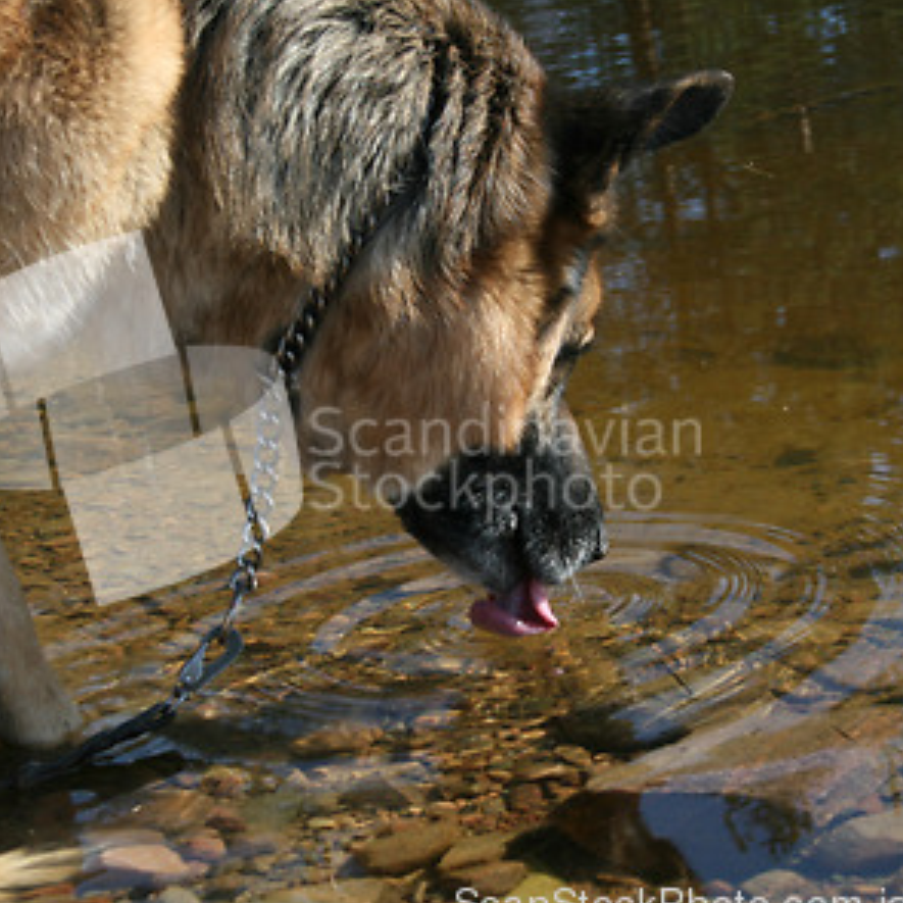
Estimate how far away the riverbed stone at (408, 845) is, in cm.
299.6
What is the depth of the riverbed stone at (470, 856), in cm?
294.7
